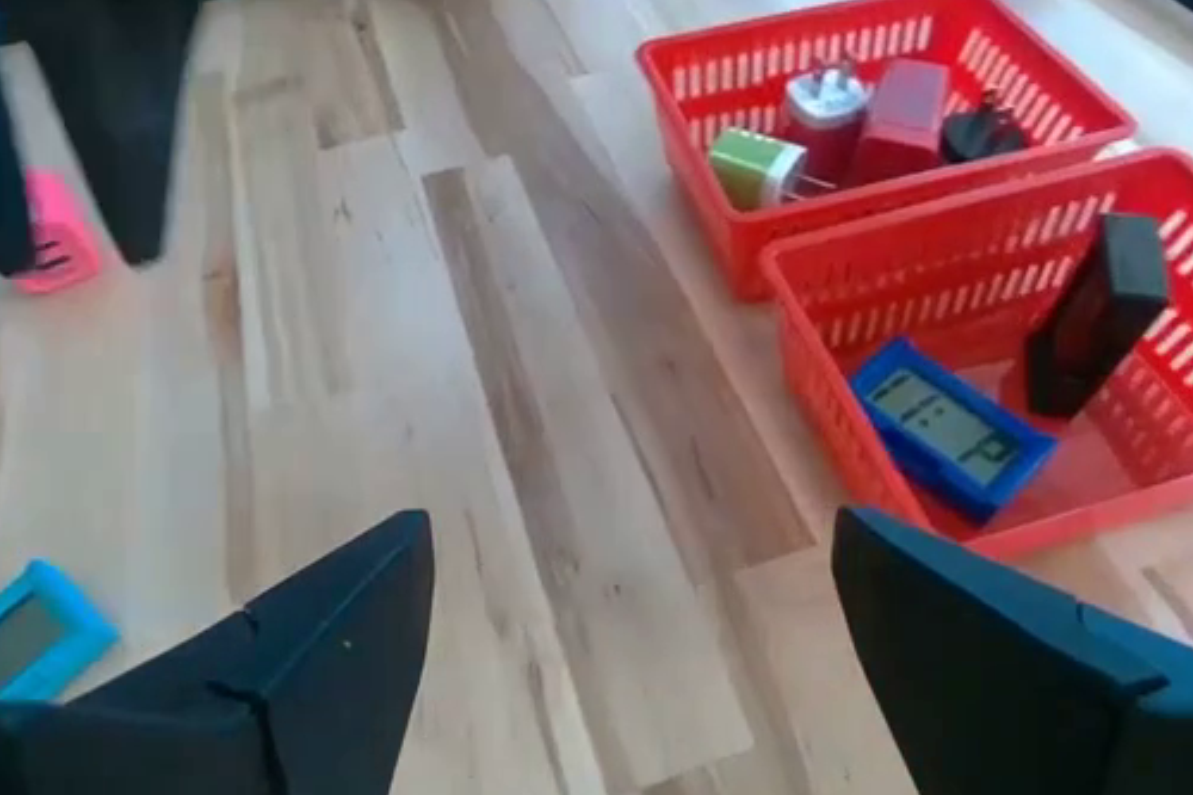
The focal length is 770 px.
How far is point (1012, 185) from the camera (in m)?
0.253
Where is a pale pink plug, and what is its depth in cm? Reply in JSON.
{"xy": [60, 232], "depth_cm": 32.4}
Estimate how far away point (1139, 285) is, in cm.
21.7
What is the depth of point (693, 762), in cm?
21.3
